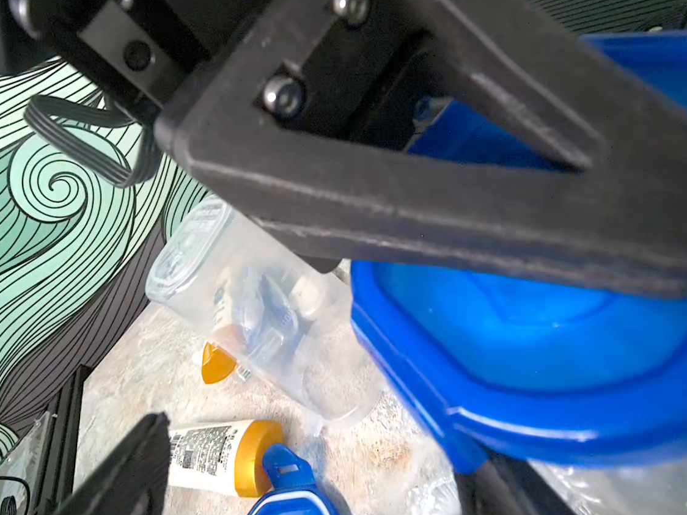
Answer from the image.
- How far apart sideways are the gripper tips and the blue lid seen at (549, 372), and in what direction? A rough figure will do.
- Right 4 centimetres.
